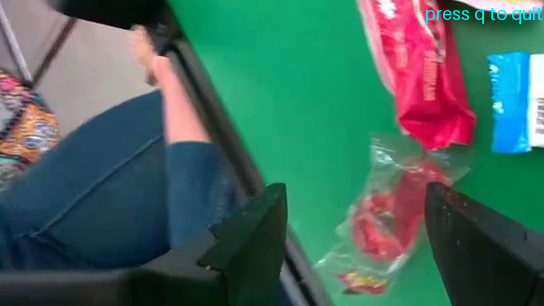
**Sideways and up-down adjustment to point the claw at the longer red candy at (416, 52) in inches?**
0.8 to the right; 1.6 up

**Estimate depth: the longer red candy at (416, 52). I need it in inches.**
4.7

